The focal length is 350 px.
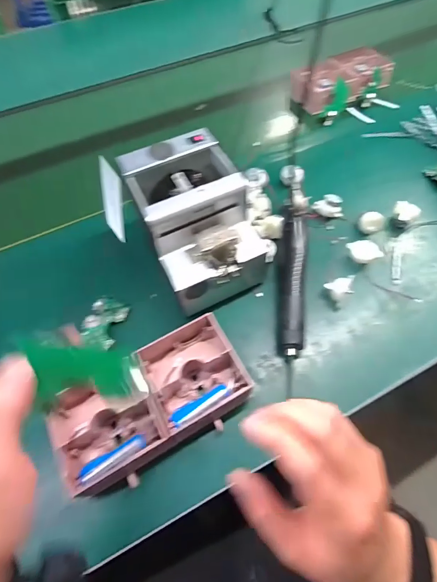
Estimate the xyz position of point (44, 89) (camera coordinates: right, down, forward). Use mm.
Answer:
(-590, -688, 1138)

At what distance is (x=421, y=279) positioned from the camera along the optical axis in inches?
19.28

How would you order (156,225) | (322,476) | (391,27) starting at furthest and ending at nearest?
(391,27), (156,225), (322,476)

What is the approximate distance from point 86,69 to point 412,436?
1.595 m

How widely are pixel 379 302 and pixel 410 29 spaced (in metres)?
1.201

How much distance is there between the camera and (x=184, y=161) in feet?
1.497

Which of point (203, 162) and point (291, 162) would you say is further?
point (291, 162)

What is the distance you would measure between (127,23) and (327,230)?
1.177 meters

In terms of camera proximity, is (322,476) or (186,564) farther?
(186,564)

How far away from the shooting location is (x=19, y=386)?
0.222 meters

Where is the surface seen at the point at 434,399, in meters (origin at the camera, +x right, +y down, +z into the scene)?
(0.623, 0.305, 1.039)

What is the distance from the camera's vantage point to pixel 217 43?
51.07 inches

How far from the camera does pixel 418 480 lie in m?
1.012

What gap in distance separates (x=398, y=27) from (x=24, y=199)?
1.321m

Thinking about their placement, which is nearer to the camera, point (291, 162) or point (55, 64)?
point (291, 162)

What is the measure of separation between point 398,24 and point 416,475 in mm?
1426

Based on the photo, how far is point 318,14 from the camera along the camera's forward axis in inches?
46.68

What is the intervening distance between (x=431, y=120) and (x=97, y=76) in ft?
3.818

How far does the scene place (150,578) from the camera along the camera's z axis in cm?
40.6

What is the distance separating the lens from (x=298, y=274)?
1.524ft

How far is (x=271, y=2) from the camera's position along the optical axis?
1.180m

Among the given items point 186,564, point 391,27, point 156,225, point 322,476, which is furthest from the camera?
point 391,27

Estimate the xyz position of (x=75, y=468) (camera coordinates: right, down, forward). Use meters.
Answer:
(-0.145, 0.179, 0.380)
